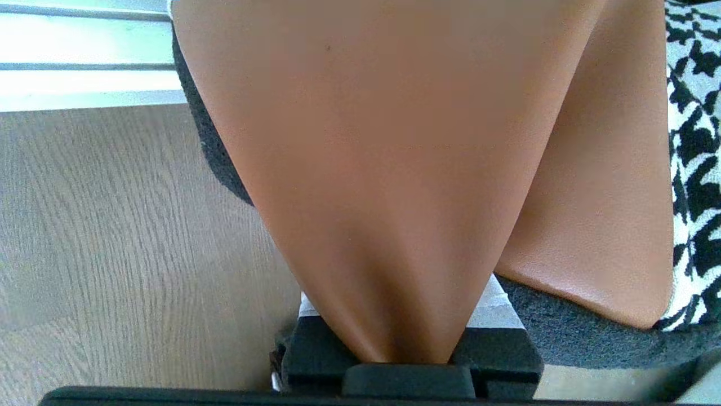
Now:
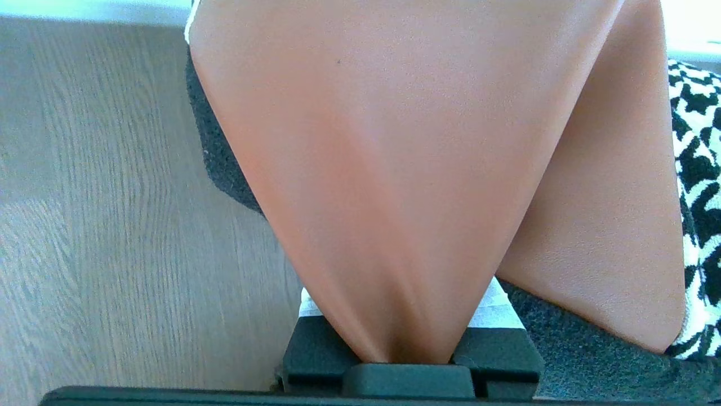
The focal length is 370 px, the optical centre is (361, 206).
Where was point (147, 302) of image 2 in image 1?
[134, 257]
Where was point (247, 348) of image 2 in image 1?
[252, 305]
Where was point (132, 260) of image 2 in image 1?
[111, 208]
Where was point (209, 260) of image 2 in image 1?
[208, 209]
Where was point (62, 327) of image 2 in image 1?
[27, 289]
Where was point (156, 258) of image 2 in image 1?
[141, 205]
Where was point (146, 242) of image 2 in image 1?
[127, 185]
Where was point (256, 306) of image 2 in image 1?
[262, 260]
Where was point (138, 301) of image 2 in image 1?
[122, 257]
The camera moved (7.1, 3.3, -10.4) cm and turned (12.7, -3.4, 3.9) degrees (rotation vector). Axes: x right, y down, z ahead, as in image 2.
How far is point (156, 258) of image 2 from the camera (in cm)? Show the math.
Same point in image 1: (141, 205)
Lens distortion: small
With the camera's turn undone = (141, 205) rotated by (-12.7, 3.4, -3.9) degrees = (167, 301)
Disparity in y = 301 - 258 = 43 px
Pixels from centre = 301 - 206 = 95 px
Depth = (focal length * move down - pixels from centre * move ahead) / disparity = (370 * 3.3 - 95 * (-10.4)) / 43 = (1221 - (-988)) / 43 = 2209 / 43 = 51.4 cm
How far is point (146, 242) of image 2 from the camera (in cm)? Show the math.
Same point in image 1: (127, 185)
Lens distortion: small
With the camera's turn undone = (127, 185) rotated by (-12.7, 3.4, -3.9) degrees = (155, 282)
Disparity in y = 282 - 242 = 40 px
Pixels from centre = 282 - 206 = 76 px
Depth = (focal length * move down - pixels from centre * move ahead) / disparity = (370 * 3.3 - 76 * (-10.4)) / 40 = (1221 - (-790.4)) / 40 = 2011.4 / 40 = 50.3 cm
